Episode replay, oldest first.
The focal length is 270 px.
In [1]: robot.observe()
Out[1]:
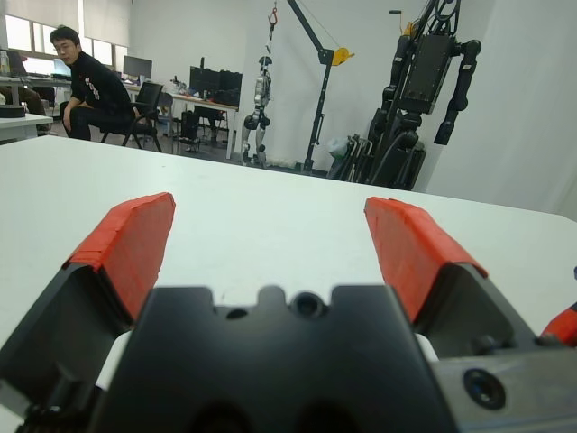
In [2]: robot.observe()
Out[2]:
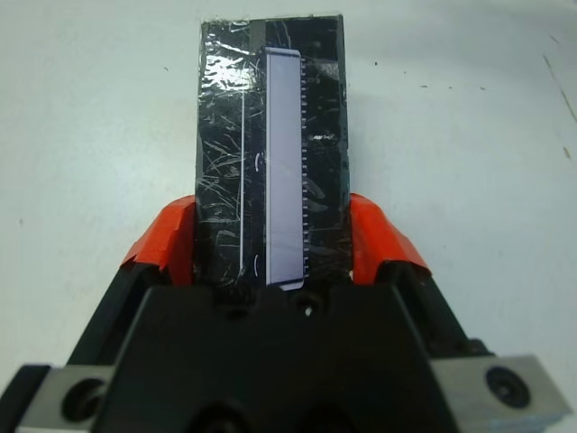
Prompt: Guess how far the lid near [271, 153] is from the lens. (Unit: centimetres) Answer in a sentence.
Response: The distance from the camera to the lid near [271, 153] comes out to 10.9 centimeters.

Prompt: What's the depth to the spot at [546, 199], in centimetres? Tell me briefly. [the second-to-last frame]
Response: The camera depth at the spot at [546, 199] is 223.8 centimeters.

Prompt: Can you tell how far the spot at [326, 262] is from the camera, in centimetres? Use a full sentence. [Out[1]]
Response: Measured from the camera, the spot at [326, 262] is 31.1 centimeters away.

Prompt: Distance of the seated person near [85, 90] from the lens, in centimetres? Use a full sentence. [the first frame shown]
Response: The distance from the camera to the seated person near [85, 90] is 203.6 centimeters.

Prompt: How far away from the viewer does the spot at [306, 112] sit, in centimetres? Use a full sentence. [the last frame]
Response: The camera is separated from the spot at [306, 112] by 11.1 centimeters.

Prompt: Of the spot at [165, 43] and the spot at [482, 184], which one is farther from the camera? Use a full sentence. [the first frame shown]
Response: Comparing the spot at [165, 43] and the spot at [482, 184], the more distant object is the spot at [165, 43].

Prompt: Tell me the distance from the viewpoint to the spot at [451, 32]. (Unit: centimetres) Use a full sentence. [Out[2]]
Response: The z-distance from the camera to the spot at [451, 32] is 18.6 centimeters.

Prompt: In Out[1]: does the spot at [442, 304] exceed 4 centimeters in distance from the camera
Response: yes

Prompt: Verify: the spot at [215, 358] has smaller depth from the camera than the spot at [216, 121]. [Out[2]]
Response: yes

